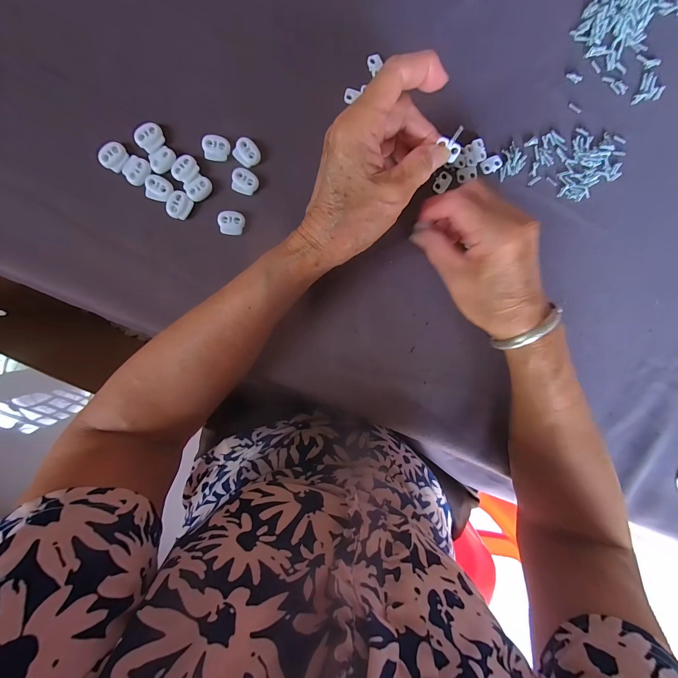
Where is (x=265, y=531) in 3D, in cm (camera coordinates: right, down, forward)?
(-4.8, 12.7, 20.0)

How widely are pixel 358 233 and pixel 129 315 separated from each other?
0.718ft

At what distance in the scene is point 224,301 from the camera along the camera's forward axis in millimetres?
226

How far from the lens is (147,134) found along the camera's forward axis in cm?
24.7

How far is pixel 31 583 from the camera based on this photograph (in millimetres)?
141

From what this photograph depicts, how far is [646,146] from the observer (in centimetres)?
28.4

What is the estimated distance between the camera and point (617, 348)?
30.9cm

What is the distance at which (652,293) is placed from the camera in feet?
1.00

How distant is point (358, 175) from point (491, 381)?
0.22 meters

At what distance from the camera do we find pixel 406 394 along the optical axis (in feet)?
0.99

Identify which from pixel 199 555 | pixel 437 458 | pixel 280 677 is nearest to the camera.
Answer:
pixel 280 677

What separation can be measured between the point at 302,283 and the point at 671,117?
0.38 m

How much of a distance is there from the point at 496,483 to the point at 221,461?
13.38 inches

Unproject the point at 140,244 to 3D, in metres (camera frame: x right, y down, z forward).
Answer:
(-0.174, -0.083, 0.264)

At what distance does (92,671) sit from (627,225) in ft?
1.59

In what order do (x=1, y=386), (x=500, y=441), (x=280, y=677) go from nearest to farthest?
(x=280, y=677), (x=500, y=441), (x=1, y=386)

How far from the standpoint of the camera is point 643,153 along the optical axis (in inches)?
11.19

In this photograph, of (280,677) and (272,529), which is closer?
(280,677)

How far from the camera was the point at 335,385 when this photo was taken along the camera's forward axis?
29.7 centimetres

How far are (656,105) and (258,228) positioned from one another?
0.38m

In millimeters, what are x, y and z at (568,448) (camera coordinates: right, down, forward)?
(190, 90, 250)

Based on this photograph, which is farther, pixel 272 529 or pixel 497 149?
pixel 497 149

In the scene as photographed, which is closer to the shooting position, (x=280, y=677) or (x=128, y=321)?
(x=280, y=677)
